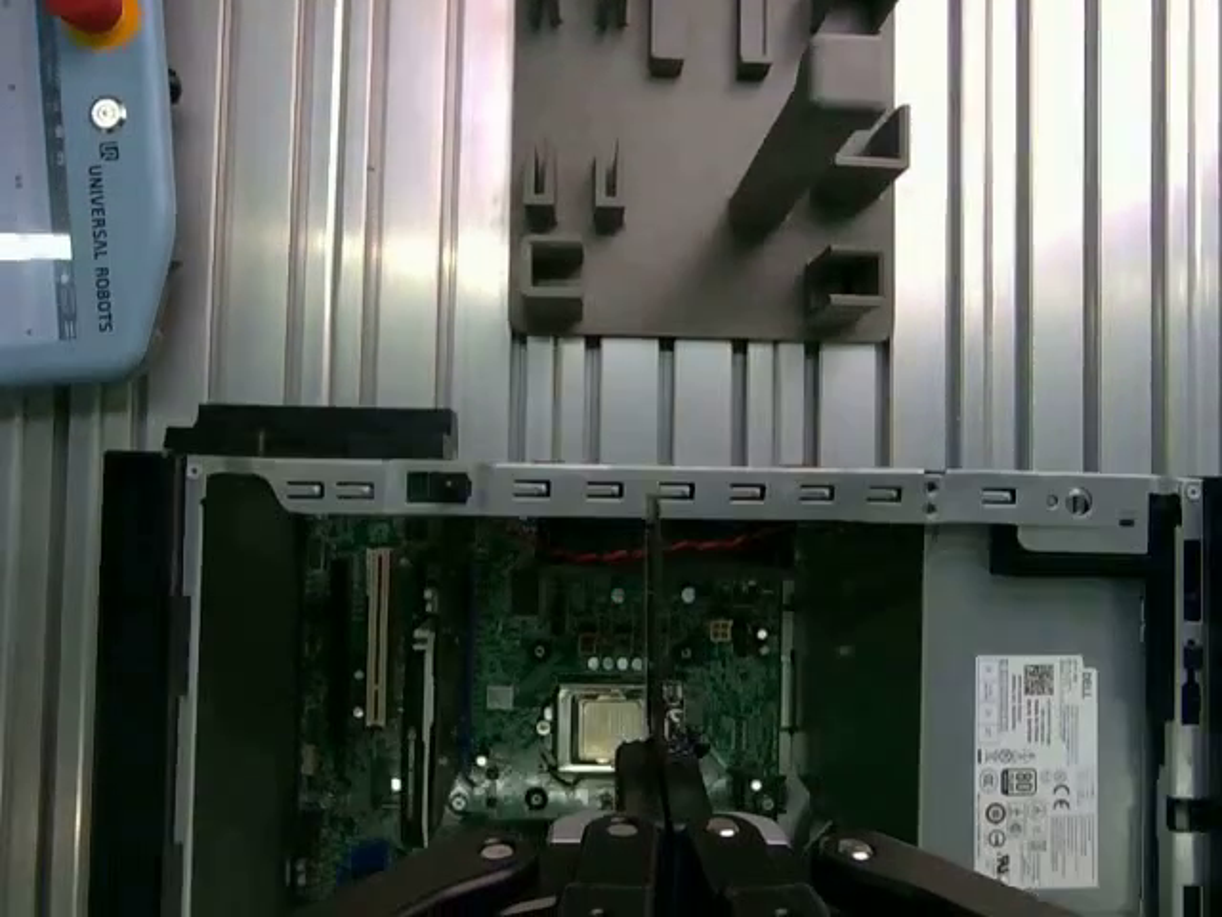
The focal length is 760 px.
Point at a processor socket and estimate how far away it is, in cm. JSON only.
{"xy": [600, 717], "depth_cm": 38.1}
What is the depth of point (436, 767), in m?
0.315
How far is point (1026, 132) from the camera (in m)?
0.419
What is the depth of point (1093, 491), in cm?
24.2
